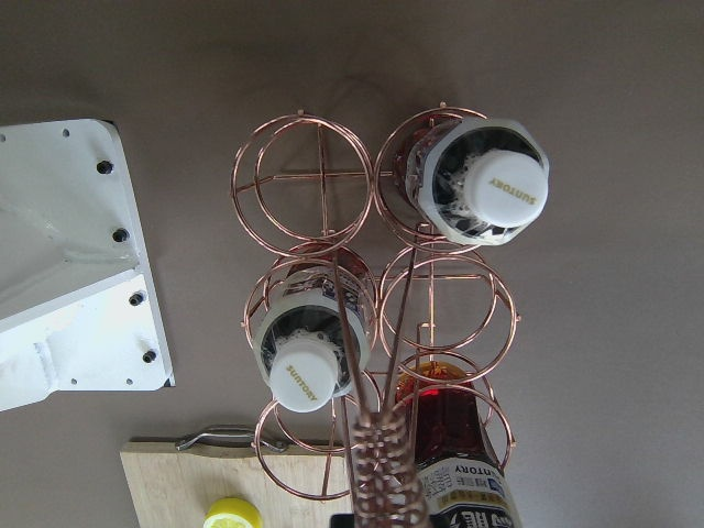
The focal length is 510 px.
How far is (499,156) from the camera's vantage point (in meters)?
0.219

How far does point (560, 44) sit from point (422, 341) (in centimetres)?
26.5

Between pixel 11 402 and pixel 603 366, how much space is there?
0.580 metres

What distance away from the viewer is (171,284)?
1.576ft

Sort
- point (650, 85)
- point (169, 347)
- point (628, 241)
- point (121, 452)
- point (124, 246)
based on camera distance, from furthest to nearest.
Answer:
1. point (121, 452)
2. point (169, 347)
3. point (124, 246)
4. point (628, 241)
5. point (650, 85)

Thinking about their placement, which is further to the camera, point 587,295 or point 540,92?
point 587,295

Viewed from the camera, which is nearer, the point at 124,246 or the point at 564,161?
the point at 564,161

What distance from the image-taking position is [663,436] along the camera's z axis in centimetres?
47.3

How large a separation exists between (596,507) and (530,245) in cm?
28.8

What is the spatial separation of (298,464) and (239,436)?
0.226 ft

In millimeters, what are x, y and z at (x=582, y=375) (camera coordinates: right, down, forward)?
(208, 98, 462)

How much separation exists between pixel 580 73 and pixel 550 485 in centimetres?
38.4

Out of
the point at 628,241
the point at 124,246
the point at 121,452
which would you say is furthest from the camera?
the point at 121,452

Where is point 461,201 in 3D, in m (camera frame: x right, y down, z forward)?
(0.050, -0.030, 0.234)

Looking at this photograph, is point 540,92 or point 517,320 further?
point 517,320

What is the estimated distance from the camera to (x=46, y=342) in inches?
20.22

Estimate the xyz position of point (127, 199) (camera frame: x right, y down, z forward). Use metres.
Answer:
(-0.197, -0.059, 0.448)

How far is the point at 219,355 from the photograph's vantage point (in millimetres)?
501

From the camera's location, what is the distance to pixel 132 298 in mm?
481

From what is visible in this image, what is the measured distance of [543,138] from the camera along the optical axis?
1.301ft

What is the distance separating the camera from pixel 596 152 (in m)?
0.396

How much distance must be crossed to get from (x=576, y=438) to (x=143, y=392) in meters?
0.433

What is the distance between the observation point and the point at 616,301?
0.435 m
